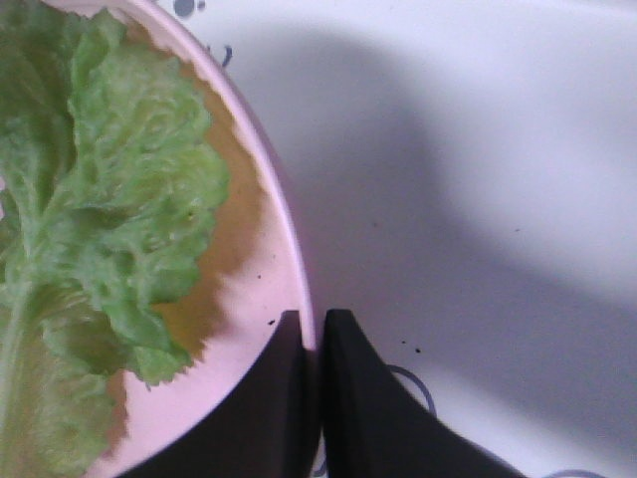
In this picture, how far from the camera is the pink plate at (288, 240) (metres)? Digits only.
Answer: 0.127
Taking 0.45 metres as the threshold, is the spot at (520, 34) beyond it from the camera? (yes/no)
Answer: No
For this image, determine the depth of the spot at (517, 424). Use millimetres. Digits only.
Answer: 176
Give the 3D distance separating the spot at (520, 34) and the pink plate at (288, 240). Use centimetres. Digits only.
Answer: 13.4
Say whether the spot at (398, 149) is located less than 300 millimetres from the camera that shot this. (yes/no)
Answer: Yes
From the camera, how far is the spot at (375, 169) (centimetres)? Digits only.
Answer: 20.8
